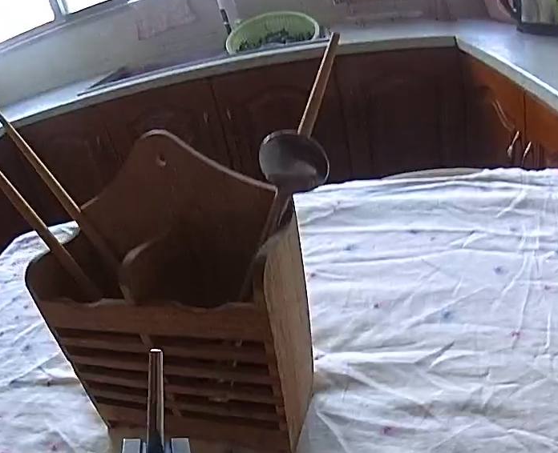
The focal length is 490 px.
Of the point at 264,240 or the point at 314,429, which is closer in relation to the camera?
the point at 264,240

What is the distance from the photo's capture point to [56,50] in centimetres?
190.0

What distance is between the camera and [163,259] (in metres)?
0.264

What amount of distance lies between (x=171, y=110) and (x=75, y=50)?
2.671 feet

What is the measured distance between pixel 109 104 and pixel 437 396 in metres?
1.354

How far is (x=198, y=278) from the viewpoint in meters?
0.283

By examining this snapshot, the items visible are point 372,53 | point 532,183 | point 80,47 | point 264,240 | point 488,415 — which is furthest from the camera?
point 80,47

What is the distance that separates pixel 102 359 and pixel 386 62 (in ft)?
4.033

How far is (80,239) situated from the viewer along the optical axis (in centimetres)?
29.8

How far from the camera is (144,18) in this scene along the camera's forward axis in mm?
1800

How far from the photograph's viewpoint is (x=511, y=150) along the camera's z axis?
0.979 metres

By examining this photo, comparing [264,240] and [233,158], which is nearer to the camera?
[264,240]

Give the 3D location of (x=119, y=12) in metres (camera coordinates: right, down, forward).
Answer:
(-0.582, -0.896, 1.807)

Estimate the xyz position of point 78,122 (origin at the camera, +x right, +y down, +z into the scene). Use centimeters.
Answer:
(-60.4, -34.8, 144.5)

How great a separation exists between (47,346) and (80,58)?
1.816 metres

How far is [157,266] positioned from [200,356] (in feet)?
0.177

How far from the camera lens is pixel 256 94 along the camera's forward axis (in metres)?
1.381

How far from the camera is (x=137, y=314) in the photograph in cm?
24.8

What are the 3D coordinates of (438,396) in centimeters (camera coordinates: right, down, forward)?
(11.1, 10.5, 30.5)

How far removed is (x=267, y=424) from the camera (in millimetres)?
273

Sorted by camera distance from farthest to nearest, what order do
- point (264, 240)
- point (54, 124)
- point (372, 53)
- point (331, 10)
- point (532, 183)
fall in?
point (331, 10)
point (54, 124)
point (372, 53)
point (532, 183)
point (264, 240)

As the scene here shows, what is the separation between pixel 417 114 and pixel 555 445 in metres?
1.210
